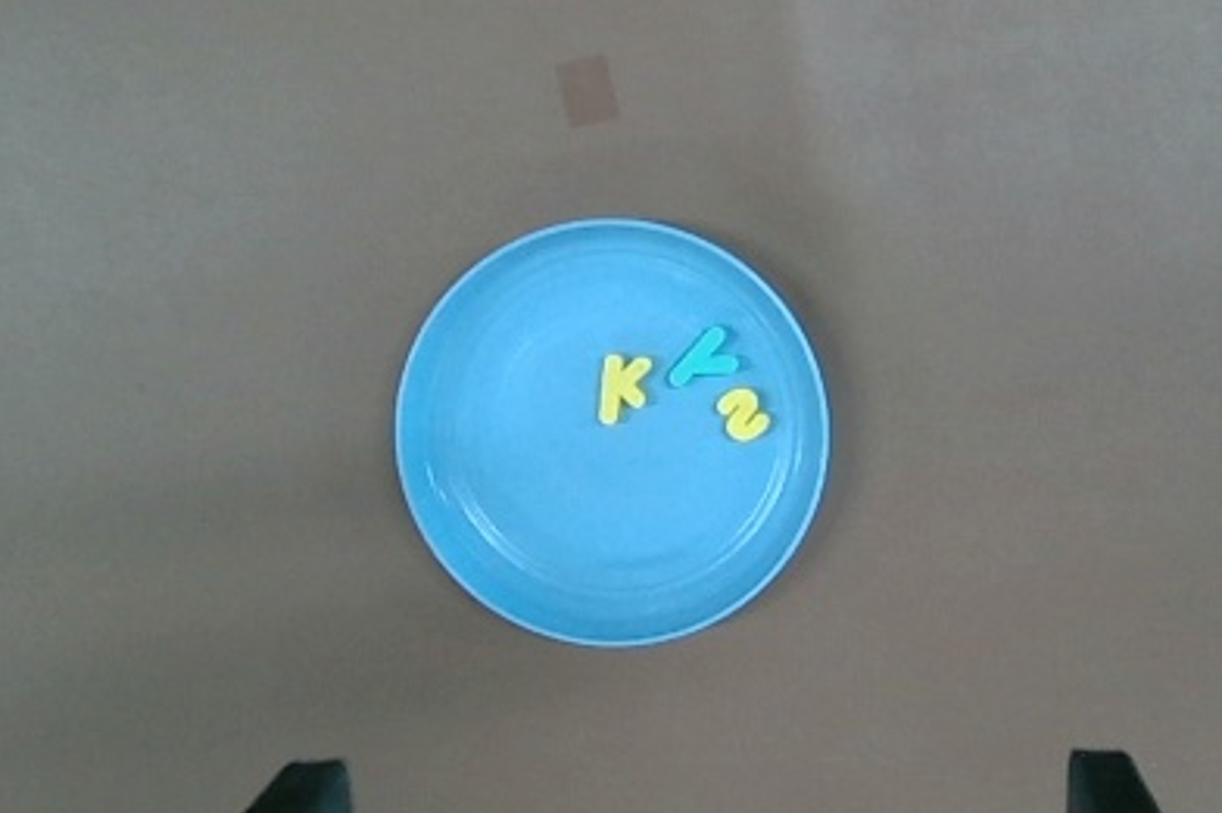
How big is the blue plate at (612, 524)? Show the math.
True size: about 19.6 cm
Edge pixels: (397, 432), (827, 432)
Size in pixels = 827 - 397 = 430 px
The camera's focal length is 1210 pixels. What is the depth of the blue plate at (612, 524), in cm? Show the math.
Depth = focal length * true size / size in pixels = 1210 * 19.6 / 430 = 55.2 cm
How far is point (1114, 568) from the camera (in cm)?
58.9
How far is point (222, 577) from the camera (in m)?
0.575
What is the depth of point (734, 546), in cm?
57.2
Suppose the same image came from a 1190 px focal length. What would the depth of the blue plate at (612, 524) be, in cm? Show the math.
Depth = focal length * true size / size in pixels = 1190 * 19.6 / 430 = 54.2 cm
